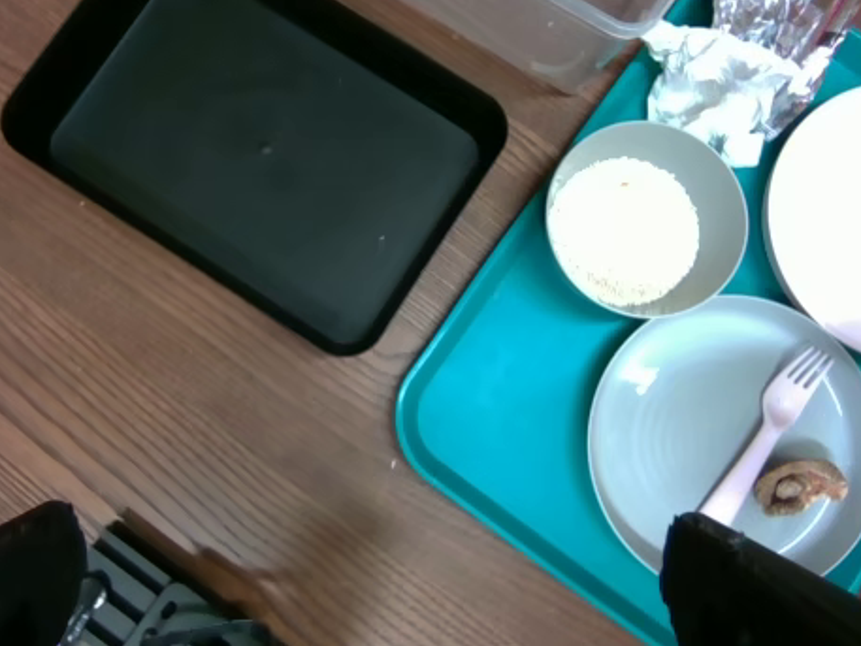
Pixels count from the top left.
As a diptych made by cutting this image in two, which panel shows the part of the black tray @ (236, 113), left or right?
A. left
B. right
A
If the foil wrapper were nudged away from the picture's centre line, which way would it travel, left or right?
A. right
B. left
A
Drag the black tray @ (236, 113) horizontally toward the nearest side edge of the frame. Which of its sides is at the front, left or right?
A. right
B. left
B
